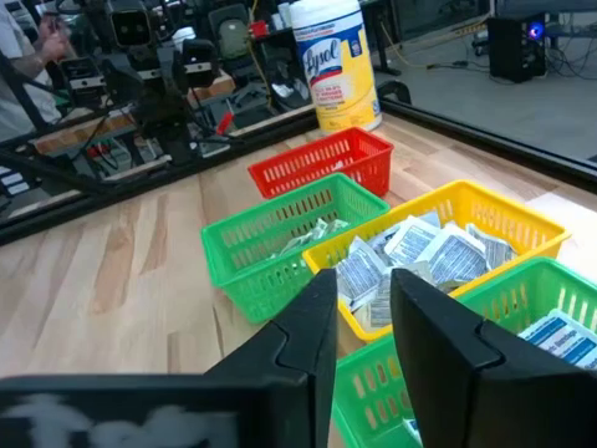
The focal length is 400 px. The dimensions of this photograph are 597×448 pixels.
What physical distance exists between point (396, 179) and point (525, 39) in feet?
9.789

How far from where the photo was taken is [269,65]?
363.1 centimetres

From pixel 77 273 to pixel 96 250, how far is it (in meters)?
0.047

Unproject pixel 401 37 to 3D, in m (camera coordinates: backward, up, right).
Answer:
(-4.511, 2.133, 1.182)

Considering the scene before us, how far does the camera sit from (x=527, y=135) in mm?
2180

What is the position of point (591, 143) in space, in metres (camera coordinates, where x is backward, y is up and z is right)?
(-1.898, 0.406, 1.481)

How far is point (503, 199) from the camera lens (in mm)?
280

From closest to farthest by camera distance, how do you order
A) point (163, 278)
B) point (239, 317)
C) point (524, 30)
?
point (239, 317) → point (163, 278) → point (524, 30)

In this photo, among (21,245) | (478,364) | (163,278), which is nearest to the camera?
(478,364)

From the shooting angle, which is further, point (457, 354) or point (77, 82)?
point (77, 82)

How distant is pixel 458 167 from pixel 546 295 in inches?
10.38

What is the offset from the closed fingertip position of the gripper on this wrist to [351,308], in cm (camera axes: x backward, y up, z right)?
(-16.0, -3.8, 1.5)

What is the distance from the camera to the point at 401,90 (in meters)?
0.719

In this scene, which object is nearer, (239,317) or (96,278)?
(239,317)

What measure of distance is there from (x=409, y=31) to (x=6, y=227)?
478.7 centimetres

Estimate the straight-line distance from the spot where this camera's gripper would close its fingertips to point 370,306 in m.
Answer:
0.158

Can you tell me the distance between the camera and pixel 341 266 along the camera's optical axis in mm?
277

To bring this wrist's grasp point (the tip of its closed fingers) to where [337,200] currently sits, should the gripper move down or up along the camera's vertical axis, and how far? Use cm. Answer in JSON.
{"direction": "up", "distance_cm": 4.1}

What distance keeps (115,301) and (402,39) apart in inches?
191.48

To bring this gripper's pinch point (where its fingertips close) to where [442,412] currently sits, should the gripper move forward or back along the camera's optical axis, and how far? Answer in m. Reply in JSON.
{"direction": "back", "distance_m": 0.033}

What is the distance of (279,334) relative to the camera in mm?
71

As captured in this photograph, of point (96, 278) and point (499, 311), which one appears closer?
point (499, 311)

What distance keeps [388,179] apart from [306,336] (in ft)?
1.280

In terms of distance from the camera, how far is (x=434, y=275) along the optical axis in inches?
9.72

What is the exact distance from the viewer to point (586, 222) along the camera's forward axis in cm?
31.3

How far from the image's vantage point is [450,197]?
12.46 inches

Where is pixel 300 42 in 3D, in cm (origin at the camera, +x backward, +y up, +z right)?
(-59.5, 26.8, 0.4)
